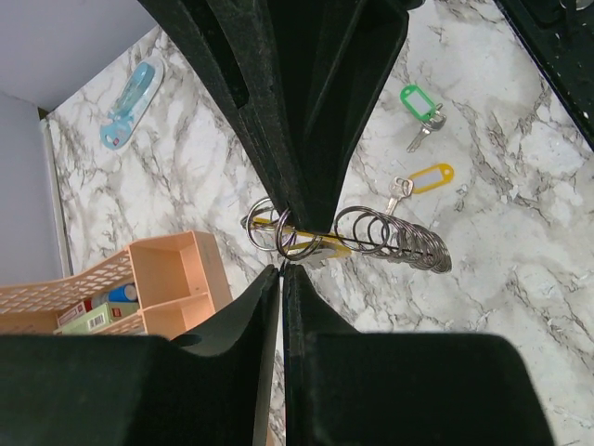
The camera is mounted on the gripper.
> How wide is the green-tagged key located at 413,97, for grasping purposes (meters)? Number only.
0.024
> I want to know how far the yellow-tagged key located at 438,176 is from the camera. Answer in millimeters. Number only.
383
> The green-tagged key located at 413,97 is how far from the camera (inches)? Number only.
15.9
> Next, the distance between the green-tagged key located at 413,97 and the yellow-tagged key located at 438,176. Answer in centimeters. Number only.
9.6
